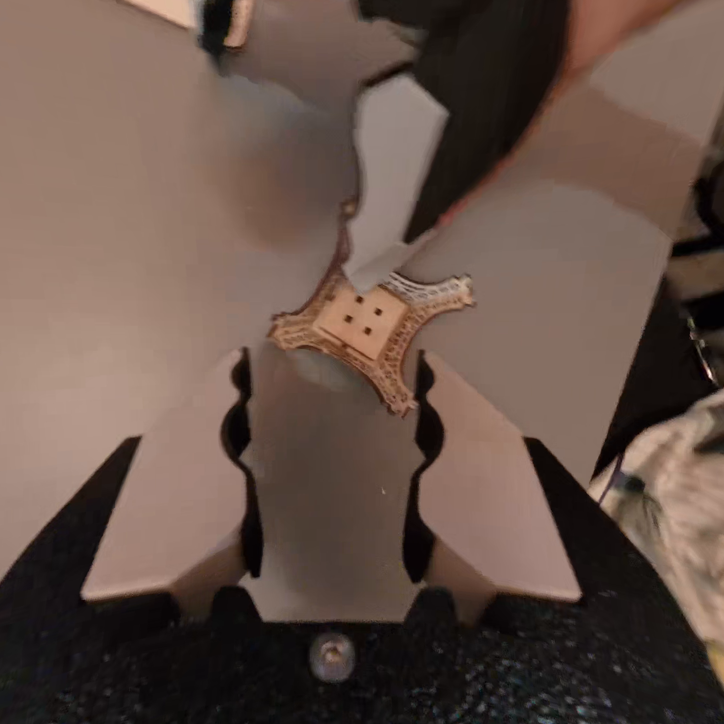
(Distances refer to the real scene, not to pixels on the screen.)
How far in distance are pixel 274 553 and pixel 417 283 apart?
15.0 centimetres

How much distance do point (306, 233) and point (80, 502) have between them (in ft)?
0.495

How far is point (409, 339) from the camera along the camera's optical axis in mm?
190

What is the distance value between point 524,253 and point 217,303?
16.8cm

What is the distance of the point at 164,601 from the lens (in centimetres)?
5.5

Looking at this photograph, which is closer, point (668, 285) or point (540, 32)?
point (540, 32)

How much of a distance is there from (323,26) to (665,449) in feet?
1.091

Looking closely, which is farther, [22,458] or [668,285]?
[668,285]

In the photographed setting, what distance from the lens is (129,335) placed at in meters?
0.164

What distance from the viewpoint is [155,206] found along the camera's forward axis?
16.7 cm

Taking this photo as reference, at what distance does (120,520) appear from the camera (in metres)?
0.067

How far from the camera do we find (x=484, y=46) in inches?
2.97

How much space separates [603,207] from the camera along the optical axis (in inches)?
9.62

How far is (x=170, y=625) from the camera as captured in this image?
0.181ft

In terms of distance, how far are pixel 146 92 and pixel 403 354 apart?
0.158 m

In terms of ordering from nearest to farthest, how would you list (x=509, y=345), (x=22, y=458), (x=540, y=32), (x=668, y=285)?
(x=540, y=32), (x=22, y=458), (x=509, y=345), (x=668, y=285)

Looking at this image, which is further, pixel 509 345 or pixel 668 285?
pixel 668 285

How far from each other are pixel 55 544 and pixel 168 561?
0.070ft

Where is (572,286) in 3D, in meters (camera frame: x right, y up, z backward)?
(0.121, 0.042, -0.239)

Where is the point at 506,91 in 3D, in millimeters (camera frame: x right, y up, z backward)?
(26, 49, -77)

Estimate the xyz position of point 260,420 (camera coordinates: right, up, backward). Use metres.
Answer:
(-0.050, -0.029, -0.182)

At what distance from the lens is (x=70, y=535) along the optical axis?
0.207ft

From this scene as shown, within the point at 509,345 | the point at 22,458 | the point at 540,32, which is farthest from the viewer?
the point at 509,345
